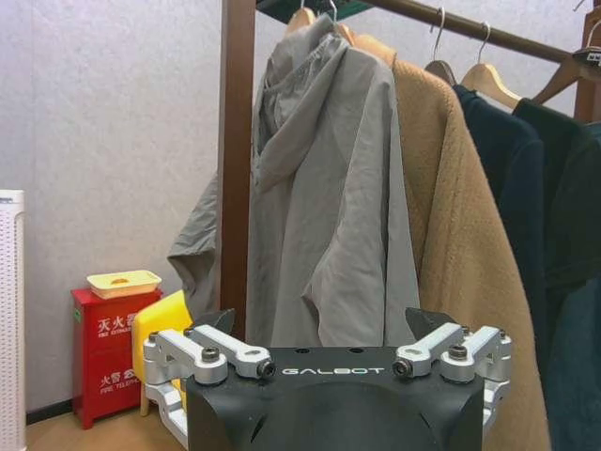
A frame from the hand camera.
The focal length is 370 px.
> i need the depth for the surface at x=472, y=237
29.4 centimetres
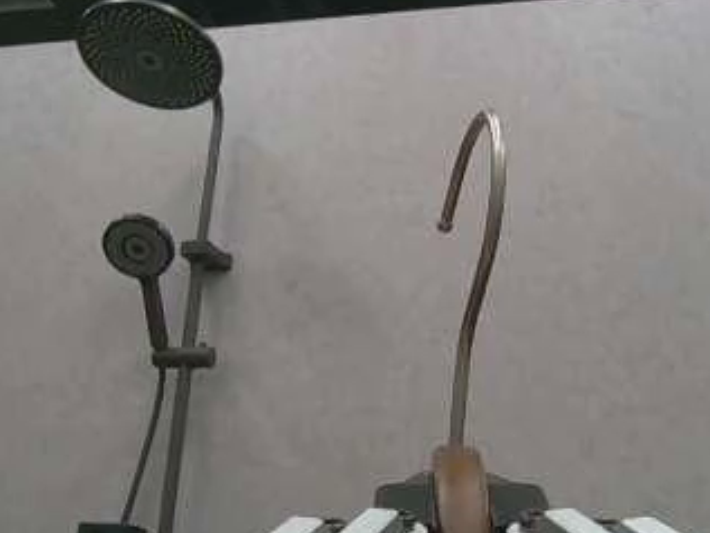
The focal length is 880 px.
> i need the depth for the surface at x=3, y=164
185.4 centimetres
